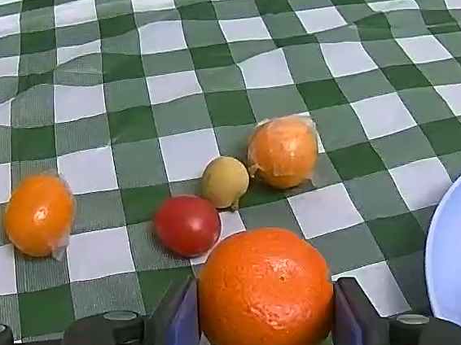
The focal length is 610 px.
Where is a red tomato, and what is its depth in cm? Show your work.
Pixel: (188, 224)
Opposite edges: (153, 226), (220, 226)
Span in pixels = 220 - 153 = 67 px
True span ≈ 3.4 cm
Depth = focal length × true span / span in pixels = 610 × 3.4 / 67 = 31.0 cm
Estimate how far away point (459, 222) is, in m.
0.305
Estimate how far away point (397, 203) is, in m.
0.333
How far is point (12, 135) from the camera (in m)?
0.350
